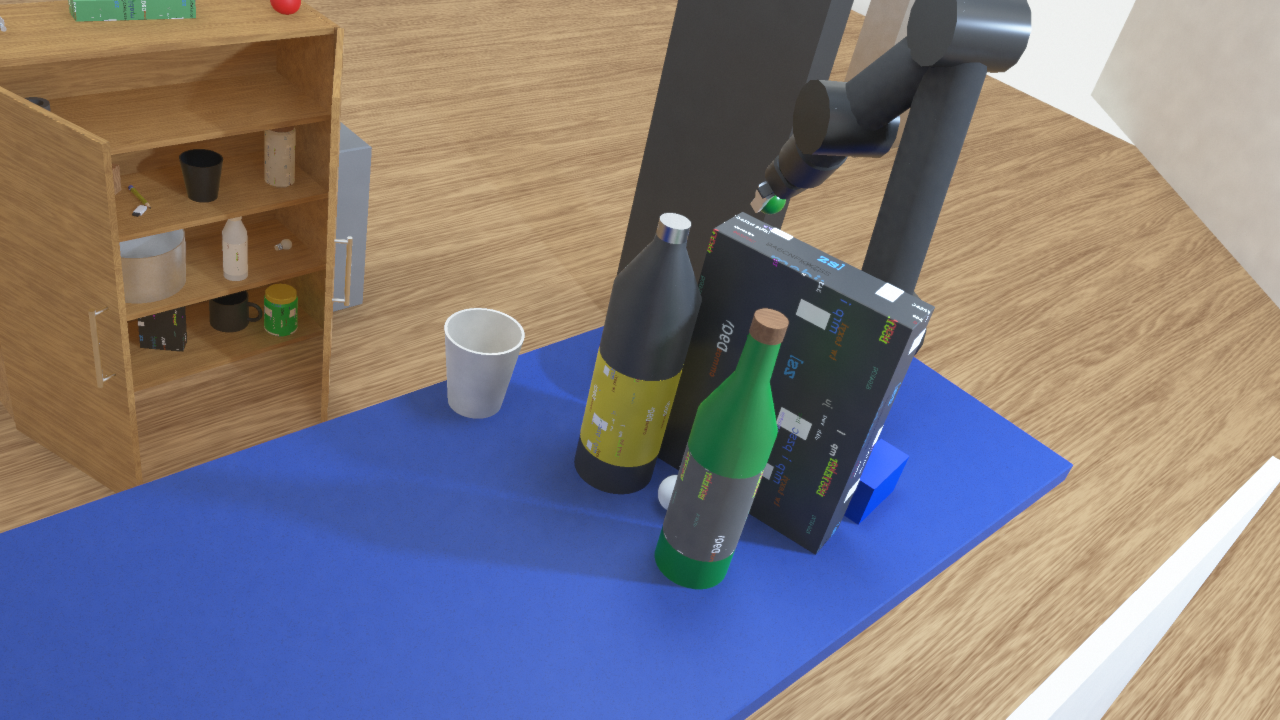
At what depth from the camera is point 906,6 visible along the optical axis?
393.7cm

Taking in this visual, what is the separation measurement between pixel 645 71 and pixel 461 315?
366.2 centimetres

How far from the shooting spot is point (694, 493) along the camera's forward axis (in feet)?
3.200

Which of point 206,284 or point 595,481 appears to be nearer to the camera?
point 595,481

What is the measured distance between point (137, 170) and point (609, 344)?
173.3 cm

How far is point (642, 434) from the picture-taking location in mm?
1079

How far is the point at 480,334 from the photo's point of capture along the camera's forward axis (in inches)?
46.87

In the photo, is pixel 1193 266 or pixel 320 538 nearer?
pixel 320 538

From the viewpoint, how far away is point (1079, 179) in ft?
15.181

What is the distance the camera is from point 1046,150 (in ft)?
15.886

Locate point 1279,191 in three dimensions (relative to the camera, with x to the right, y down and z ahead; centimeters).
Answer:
(247.8, -65.3, 407.1)

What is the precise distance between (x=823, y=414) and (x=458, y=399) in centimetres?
40.3

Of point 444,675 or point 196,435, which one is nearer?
point 444,675

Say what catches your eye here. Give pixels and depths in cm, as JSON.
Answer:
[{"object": "cup", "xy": [479, 371], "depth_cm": 112.7}, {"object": "block", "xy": [876, 480], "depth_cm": 114.6}]

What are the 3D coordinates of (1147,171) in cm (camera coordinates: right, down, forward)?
(236.2, -87.7, 489.1)

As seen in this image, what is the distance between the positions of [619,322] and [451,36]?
12.462 ft

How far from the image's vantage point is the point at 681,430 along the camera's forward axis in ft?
3.770

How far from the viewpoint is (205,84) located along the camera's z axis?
90.78 inches
